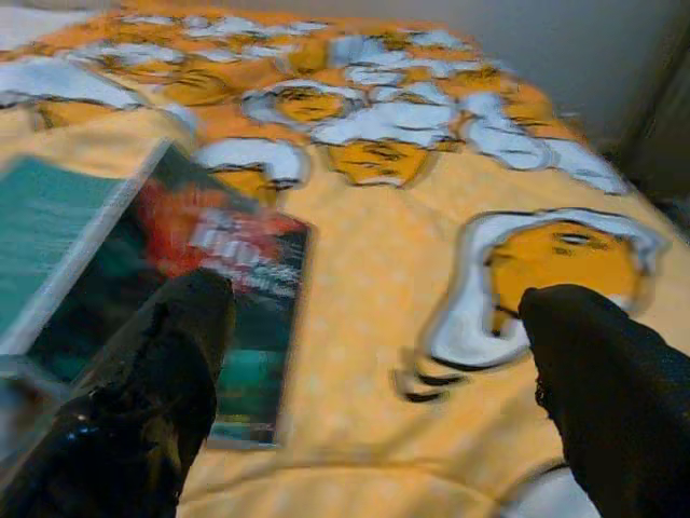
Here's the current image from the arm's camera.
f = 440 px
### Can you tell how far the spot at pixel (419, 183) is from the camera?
17.8 in

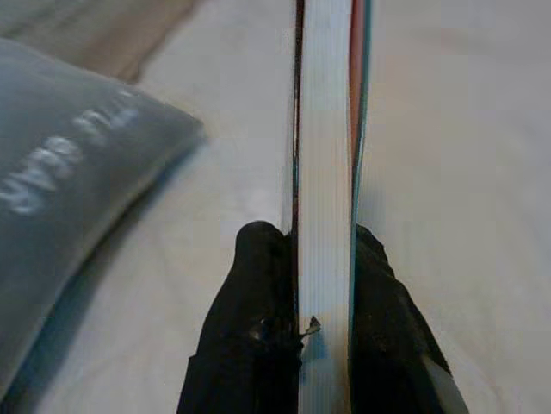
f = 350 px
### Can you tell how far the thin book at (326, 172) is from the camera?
2.6 in

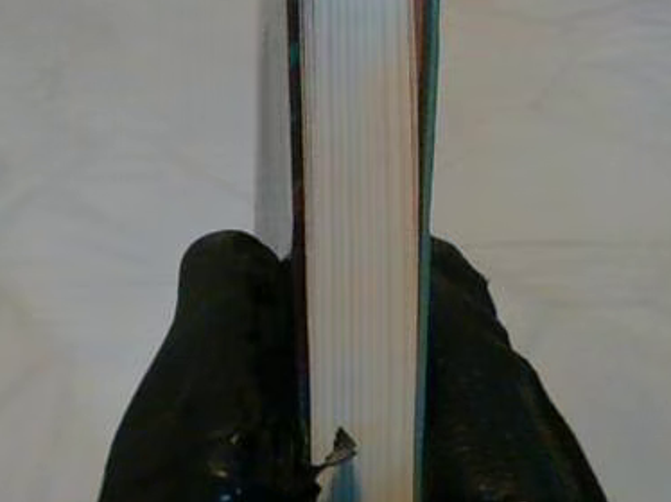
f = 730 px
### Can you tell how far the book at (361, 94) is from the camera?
2.5 in

